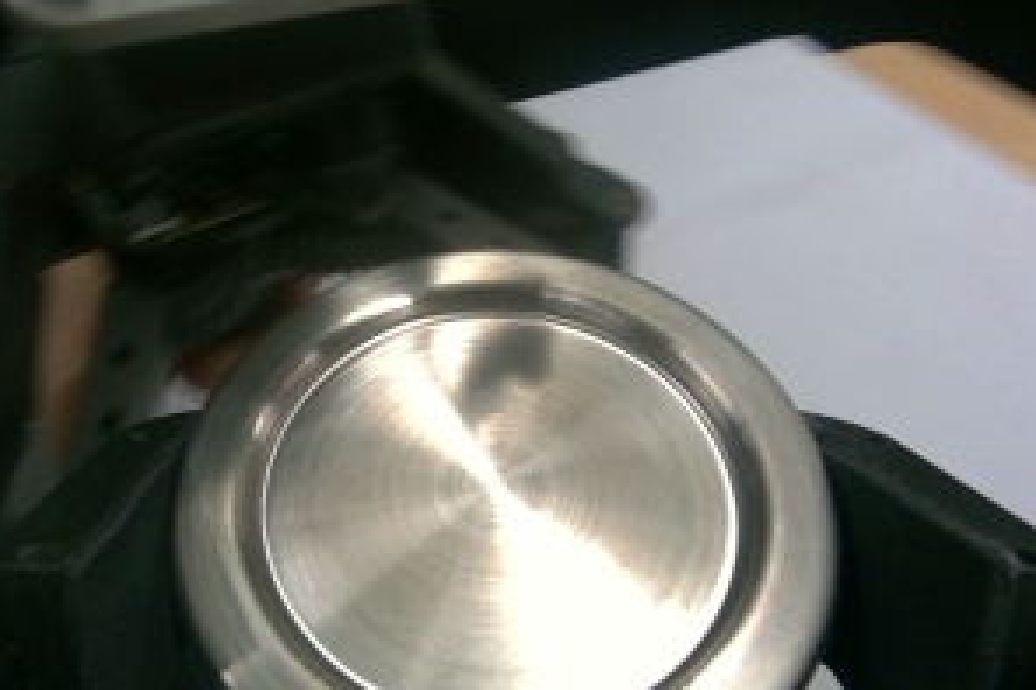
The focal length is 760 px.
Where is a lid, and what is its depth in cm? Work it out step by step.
Pixel: (505, 527)
Edge pixels: (180, 541), (831, 541)
Size in pixels = 831 - 180 = 651 px
Physical size: about 6.3 cm
Depth = focal length * physical size / size in pixels = 760 * 6.3 / 651 = 7.4 cm
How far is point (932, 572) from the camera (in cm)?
6.9
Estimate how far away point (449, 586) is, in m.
0.07
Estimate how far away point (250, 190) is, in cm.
11.7
